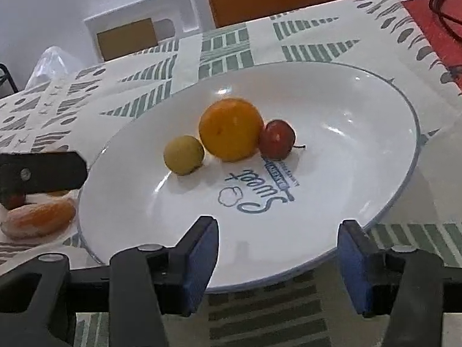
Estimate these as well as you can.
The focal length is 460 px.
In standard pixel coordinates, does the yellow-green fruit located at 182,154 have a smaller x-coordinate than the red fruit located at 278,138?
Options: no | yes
yes
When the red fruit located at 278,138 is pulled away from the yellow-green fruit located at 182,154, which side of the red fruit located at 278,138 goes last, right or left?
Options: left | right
left
